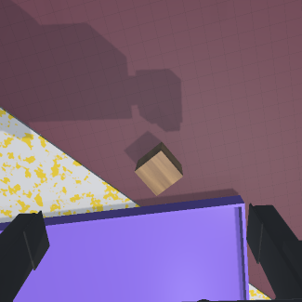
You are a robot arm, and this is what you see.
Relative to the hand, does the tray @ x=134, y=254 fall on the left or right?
Pretty sure it's left.
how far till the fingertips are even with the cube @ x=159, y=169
Looks like 6.0 cm.
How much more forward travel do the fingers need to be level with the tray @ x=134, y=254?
It's 7.4 cm.
